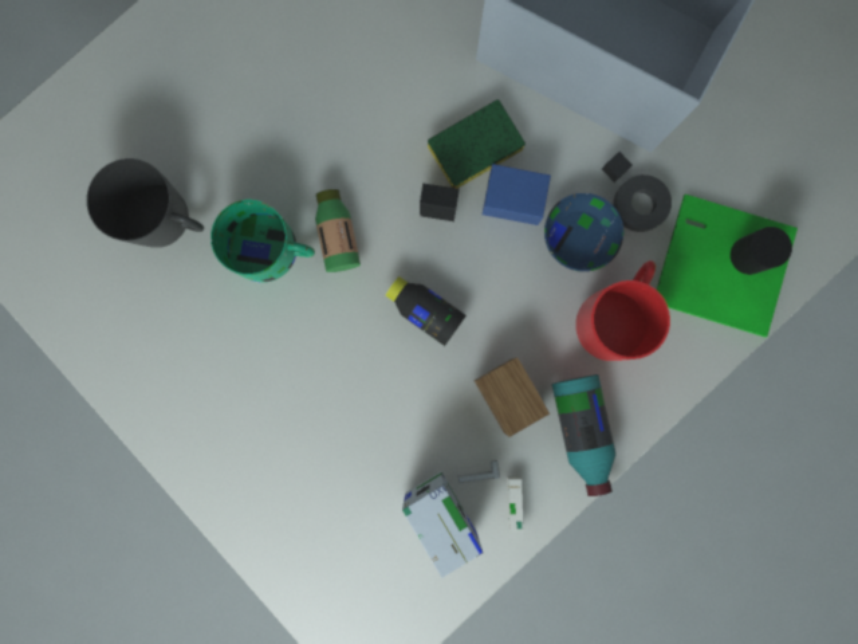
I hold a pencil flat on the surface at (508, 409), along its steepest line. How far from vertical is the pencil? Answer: 90°
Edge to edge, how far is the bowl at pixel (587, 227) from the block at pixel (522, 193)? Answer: 0.005 m
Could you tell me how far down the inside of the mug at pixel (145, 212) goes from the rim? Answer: 0.092 m
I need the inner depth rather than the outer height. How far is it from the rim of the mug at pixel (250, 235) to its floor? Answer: 0.074 m
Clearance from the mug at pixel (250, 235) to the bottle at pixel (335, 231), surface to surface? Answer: 0.009 m
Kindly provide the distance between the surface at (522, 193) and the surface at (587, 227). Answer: 0.102 m
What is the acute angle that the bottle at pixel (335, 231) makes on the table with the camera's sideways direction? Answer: 78°
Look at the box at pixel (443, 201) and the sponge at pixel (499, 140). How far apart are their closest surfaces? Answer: 0.016 m
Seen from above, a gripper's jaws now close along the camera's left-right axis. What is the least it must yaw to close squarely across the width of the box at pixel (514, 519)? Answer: 2°
